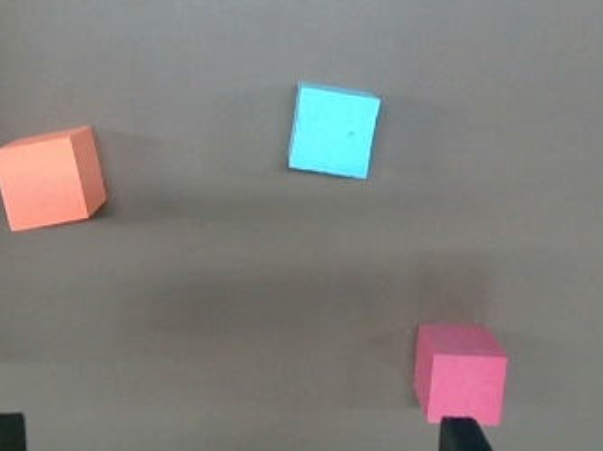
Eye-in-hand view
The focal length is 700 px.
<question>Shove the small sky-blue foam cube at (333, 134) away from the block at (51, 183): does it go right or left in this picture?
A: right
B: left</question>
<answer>A</answer>
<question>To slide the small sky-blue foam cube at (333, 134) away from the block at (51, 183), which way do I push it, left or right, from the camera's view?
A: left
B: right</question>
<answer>B</answer>
